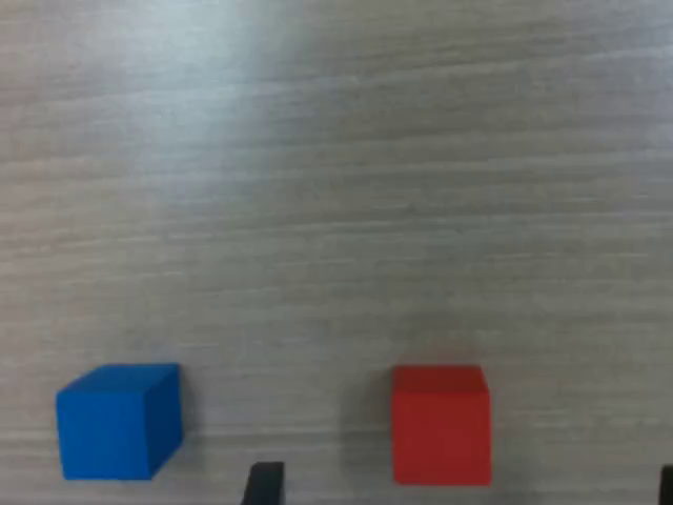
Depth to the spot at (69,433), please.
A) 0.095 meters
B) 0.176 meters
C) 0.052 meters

B

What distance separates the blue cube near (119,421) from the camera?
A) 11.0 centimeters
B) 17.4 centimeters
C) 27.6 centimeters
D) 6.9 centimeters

B

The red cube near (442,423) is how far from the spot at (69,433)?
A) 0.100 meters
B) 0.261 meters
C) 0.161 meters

A

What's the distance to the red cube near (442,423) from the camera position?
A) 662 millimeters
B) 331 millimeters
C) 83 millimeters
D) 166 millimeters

D

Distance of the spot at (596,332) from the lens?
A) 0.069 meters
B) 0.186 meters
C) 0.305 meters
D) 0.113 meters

B

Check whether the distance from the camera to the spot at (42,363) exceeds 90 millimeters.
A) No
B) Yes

B

